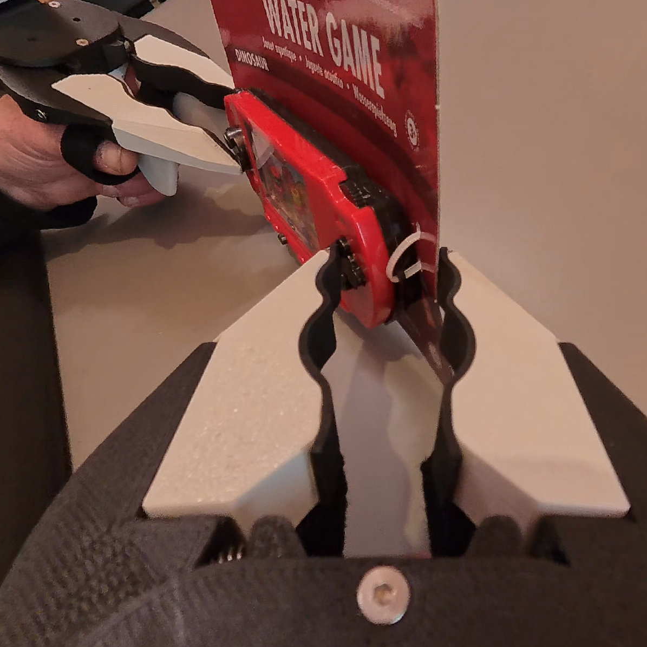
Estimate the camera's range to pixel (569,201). Somewhere near 0.198 m.
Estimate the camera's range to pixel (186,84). Somewhere near 0.268 m.
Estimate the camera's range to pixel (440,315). Somewhere near 0.139 m.
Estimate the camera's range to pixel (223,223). Somewhere near 0.321 m.
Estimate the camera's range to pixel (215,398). Somewhere near 0.084 m.
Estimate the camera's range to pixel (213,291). Somewhere near 0.287 m.
